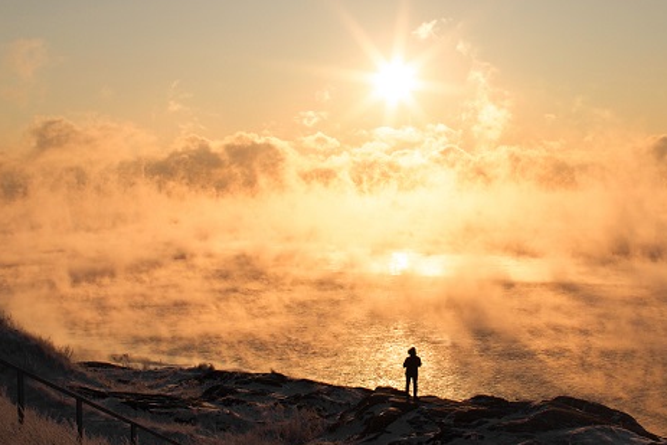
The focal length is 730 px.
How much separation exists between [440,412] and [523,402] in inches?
145

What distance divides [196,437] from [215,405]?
9715 mm

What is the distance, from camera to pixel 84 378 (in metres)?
42.0

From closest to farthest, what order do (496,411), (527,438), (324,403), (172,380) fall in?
(527,438) → (496,411) → (324,403) → (172,380)

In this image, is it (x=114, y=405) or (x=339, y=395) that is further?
(x=339, y=395)

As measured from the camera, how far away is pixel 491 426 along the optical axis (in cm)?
2485

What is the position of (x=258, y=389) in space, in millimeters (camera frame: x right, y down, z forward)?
(-4567, 10407, 46832)

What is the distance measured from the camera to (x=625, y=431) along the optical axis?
74.5 ft

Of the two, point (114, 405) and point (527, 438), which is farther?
point (114, 405)

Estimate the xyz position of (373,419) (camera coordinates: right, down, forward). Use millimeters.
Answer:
(1560, 7390, 27763)

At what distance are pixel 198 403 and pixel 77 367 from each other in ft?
33.3

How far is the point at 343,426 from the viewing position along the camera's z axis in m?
29.3

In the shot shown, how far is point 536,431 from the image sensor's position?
2376 centimetres

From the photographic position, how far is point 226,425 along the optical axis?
110 ft

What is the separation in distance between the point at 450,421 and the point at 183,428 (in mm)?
11538

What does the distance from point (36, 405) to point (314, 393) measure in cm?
1901

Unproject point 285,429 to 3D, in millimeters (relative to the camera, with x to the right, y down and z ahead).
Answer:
(-1845, 8339, 30192)

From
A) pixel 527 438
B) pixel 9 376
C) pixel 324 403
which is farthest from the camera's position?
pixel 324 403

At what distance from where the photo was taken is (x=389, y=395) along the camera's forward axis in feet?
109

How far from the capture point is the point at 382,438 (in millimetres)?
25945

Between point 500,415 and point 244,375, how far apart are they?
1167 inches

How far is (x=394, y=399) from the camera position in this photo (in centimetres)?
3144

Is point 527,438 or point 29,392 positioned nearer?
point 527,438
